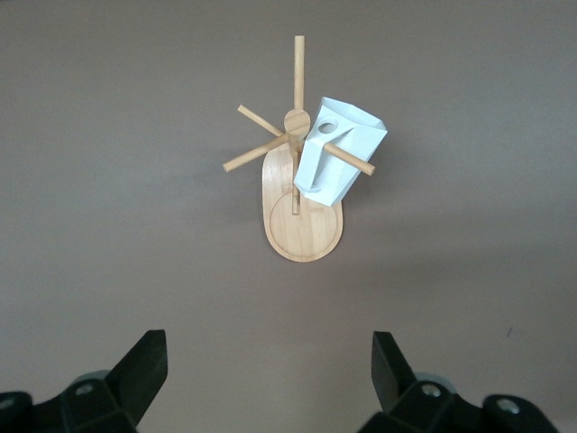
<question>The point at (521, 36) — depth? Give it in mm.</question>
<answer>590</answer>
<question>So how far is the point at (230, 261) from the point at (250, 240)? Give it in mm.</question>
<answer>53</answer>
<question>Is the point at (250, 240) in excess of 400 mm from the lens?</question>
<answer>Yes</answer>
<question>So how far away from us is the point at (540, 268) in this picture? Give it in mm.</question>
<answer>618</answer>
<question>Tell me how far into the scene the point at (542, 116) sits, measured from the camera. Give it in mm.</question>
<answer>599</answer>
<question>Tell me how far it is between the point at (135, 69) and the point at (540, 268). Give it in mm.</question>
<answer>799</answer>
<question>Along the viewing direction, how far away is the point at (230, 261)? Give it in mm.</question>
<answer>633</answer>
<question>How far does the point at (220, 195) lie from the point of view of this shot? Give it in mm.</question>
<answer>624</answer>
